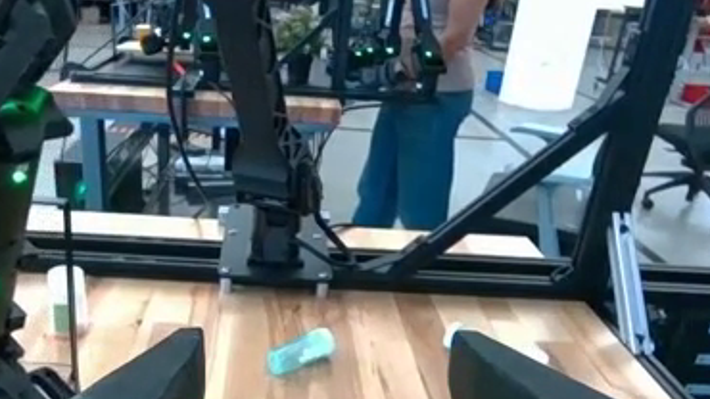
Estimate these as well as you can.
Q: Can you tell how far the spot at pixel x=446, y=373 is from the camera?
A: Around 1.9 ft.
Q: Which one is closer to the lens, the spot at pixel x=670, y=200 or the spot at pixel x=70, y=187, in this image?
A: Going with the spot at pixel x=70, y=187.
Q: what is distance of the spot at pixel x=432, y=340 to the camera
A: 2.0 ft from the camera.
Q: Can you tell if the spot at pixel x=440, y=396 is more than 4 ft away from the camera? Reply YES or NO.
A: NO
